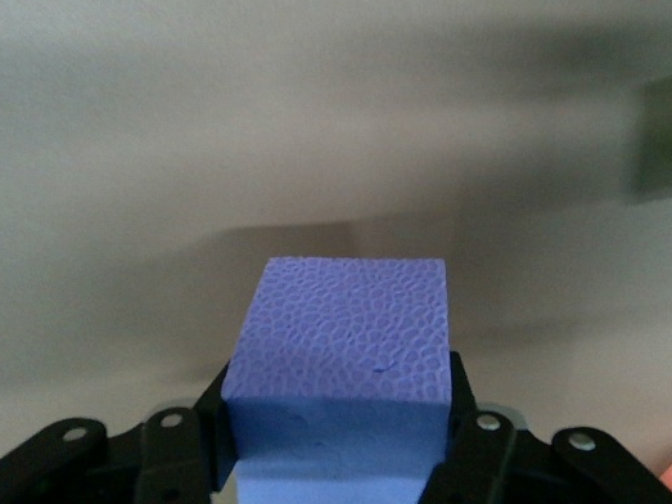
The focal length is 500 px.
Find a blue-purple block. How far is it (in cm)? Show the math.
Position in the image: (338, 382)
Endpoints: (225, 380), (450, 380)
Size in the image = 450 − 225 = 225 px
Real size ≈ 5.8 cm
Depth = focal length × real size ÷ size in the image = 500 × 5.8 ÷ 225 = 12.9 cm
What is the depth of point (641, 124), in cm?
23.2
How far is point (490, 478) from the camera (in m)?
0.089
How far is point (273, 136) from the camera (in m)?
0.202
